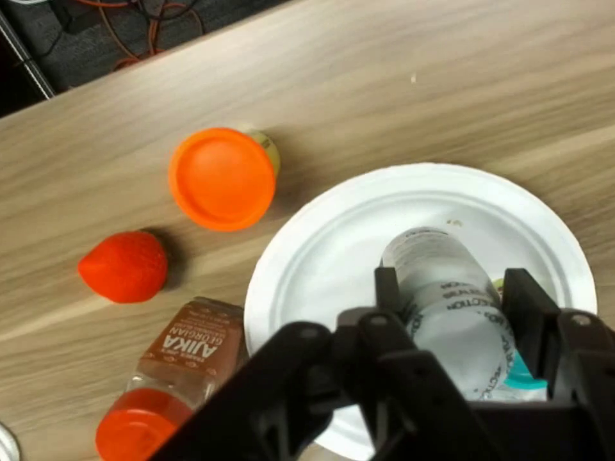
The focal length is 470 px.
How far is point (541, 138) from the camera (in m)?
0.271
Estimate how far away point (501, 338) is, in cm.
14.6
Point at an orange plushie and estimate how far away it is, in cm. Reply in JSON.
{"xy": [123, 267], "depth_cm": 26.2}
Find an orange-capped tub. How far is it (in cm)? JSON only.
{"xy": [223, 178], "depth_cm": 23.1}
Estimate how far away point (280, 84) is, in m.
0.266
